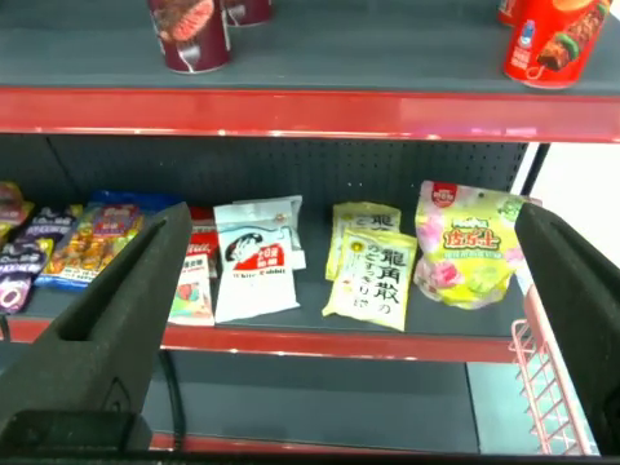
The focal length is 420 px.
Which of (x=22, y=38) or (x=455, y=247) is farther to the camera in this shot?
(x=455, y=247)

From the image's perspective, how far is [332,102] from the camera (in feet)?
1.235

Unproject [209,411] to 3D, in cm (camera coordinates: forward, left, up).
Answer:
(97.9, 23.3, -41.7)

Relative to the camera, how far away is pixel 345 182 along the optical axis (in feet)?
2.719

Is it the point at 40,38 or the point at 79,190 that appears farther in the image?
the point at 79,190

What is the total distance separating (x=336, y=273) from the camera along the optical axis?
2.406 ft

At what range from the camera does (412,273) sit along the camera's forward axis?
0.747 m

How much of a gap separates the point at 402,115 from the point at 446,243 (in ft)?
1.043

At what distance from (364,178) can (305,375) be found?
1.671 ft

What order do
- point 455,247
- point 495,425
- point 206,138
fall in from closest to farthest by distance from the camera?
point 455,247 → point 206,138 → point 495,425

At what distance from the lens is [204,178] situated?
840 millimetres

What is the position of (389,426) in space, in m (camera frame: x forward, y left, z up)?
(0.944, -0.178, -0.440)

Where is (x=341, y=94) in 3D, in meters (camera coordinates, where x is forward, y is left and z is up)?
(0.373, -0.028, 0.122)

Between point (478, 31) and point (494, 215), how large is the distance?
0.838 feet

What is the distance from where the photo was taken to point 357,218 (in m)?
0.814

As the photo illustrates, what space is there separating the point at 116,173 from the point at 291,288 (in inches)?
17.07

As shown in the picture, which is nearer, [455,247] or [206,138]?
[455,247]

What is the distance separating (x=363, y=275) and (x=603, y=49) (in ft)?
1.460

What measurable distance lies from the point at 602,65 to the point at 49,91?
0.519 metres

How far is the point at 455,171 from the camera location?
794 mm

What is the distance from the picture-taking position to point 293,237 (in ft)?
2.587

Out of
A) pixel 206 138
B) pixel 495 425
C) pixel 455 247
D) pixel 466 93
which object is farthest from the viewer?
pixel 495 425

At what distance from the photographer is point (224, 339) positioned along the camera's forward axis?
0.691 m
